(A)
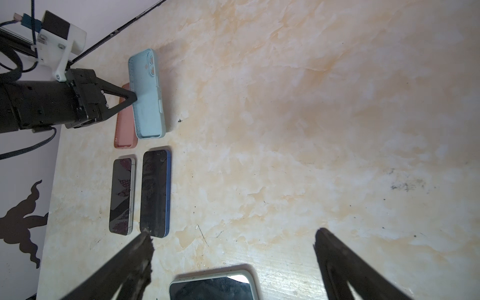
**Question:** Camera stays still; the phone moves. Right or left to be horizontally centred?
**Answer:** Right.

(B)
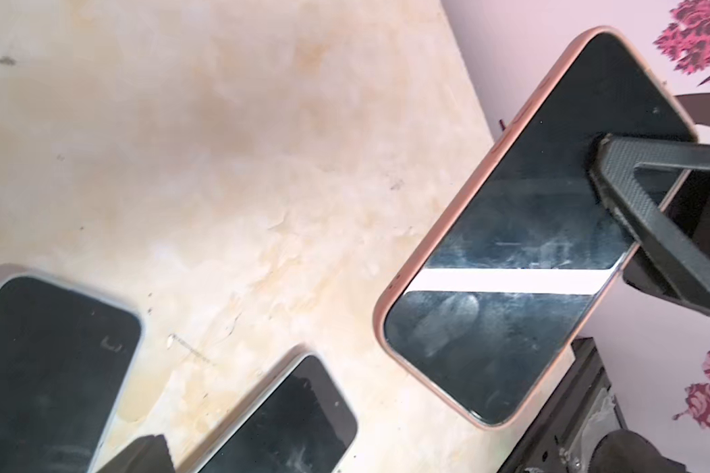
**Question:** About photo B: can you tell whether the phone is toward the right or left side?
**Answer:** Right.

